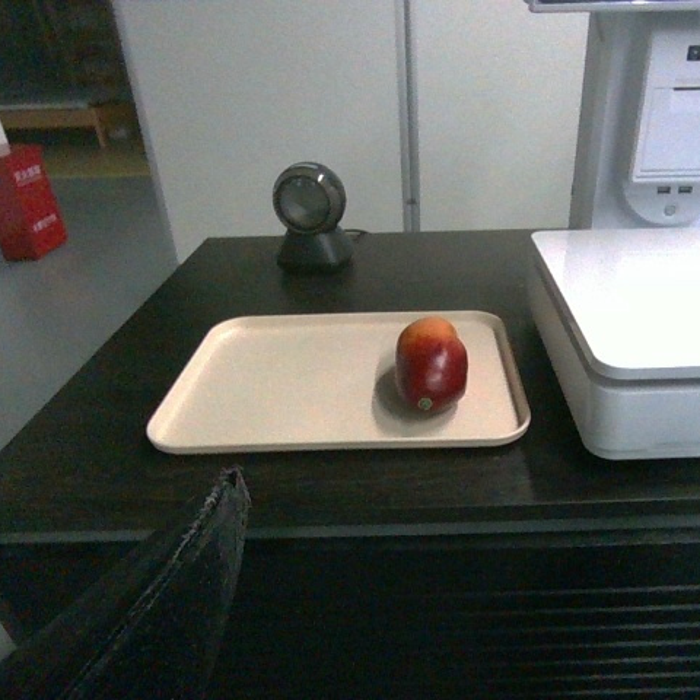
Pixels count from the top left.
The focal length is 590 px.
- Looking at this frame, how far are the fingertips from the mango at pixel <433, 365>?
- around 35.6 centimetres
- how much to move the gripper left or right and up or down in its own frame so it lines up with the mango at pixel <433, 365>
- 0.6 centimetres left and 16.3 centimetres down
